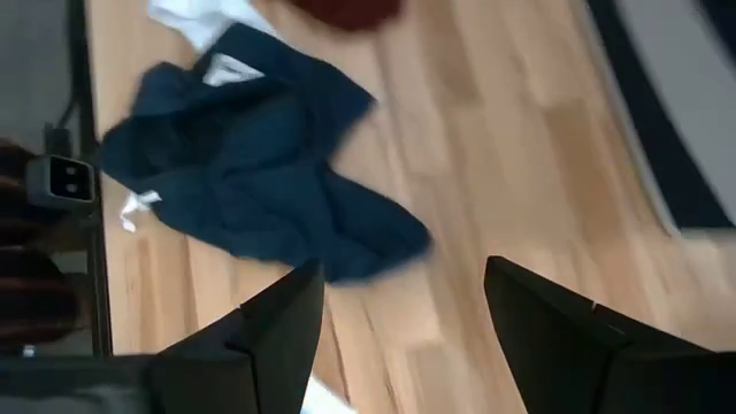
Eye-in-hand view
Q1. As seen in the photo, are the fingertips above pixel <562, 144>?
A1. no

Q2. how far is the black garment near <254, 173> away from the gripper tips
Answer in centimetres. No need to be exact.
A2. 23 centimetres

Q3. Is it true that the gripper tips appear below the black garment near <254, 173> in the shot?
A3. yes

